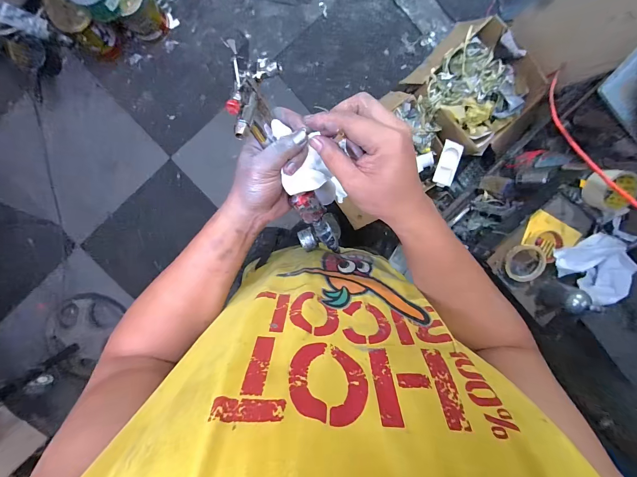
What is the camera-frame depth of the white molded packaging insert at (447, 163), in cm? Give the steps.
Edges: (455, 142), (440, 186)
Real span across the line of sight ≈ 18.7 cm
Span in pixels = sqrt((455 - 440)^2 + (186 - 142)^2) = 46 px
Focal length ≈ 290 px
Distance = focal length * real span / span in pixels = 290 * 18.7 / 46 = 117.9 cm
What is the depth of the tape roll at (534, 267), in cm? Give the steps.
Edges: (503, 263), (547, 263)
Real span across the line of sight ≈ 10.7 cm
Span in pixels = 547 - 503 = 44 px
Distance = focal length * real span / span in pixels = 290 * 10.7 / 44 = 70.5 cm
